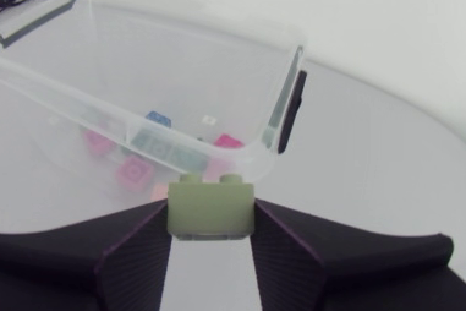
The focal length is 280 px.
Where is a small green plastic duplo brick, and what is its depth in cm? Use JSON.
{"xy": [210, 206], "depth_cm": 9.3}
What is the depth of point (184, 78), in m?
0.33
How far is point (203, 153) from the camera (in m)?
0.13
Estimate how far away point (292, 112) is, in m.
0.19
